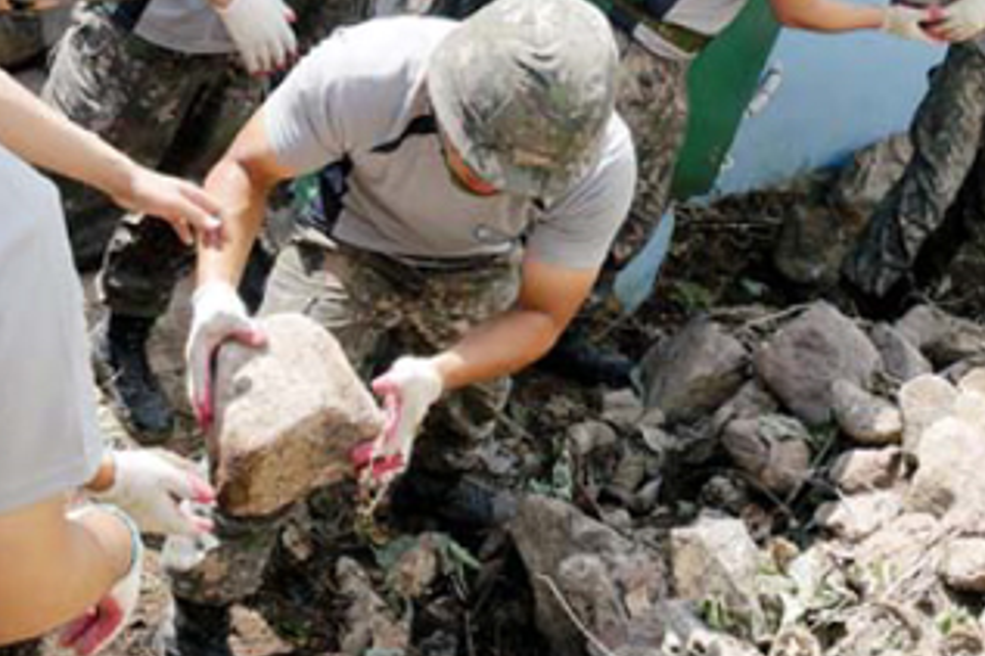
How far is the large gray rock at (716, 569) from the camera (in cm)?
347.3
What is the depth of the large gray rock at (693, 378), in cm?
438.7
